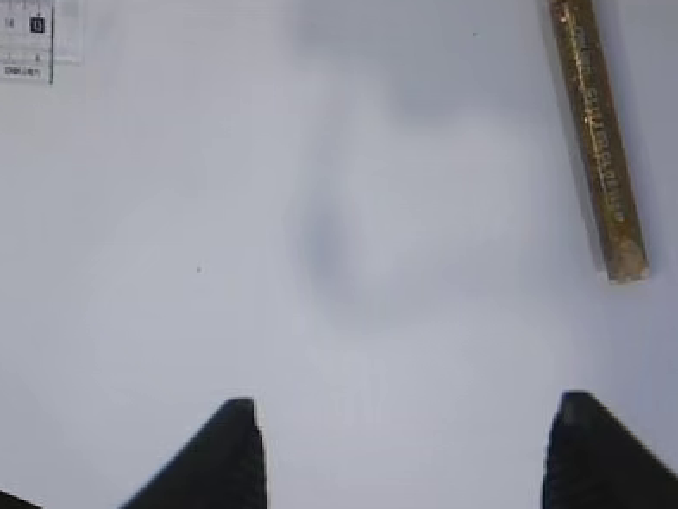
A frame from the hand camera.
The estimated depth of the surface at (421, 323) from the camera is 0.304 meters.
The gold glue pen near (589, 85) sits 0.273 meters from the camera.
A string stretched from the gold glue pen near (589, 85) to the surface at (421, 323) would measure 0.101 meters.
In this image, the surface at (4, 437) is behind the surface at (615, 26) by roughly 0.048 meters.
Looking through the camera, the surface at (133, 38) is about 0.302 meters away.
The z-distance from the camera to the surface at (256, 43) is 0.297 meters.
